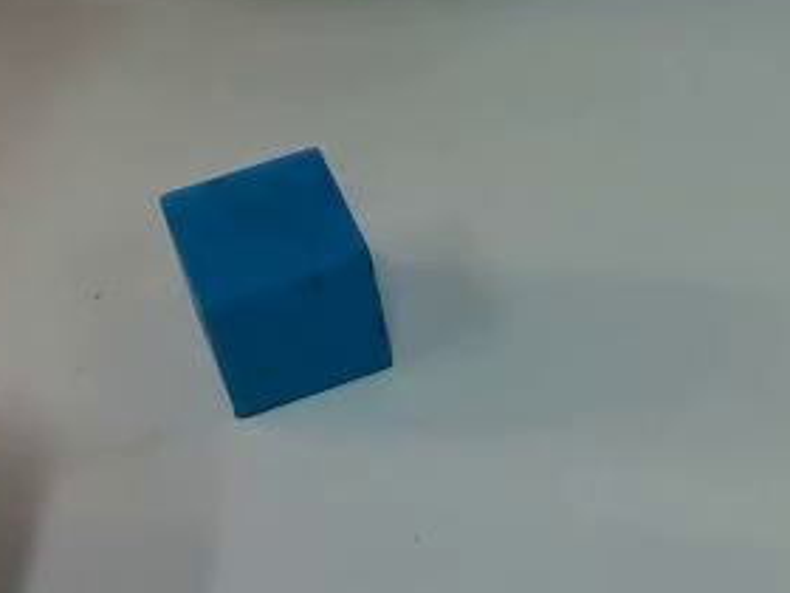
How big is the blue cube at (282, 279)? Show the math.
True size: about 6.8 cm
Edges: (245, 170), (320, 391)
Apparent size = sqrt((320 - 245)^2 + (391 - 170)^2) = 233 px
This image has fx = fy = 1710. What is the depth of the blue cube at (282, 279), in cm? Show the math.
Depth = focal length * true size / apparent size = 1710 * 6.8 / 233 = 49.9 cm
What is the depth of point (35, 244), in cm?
55.4
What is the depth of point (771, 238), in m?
0.543
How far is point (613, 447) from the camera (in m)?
0.491
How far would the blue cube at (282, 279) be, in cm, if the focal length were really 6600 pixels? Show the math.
Depth = focal length * true size / apparent size = 6600 * 6.8 / 233 = 192.6 cm
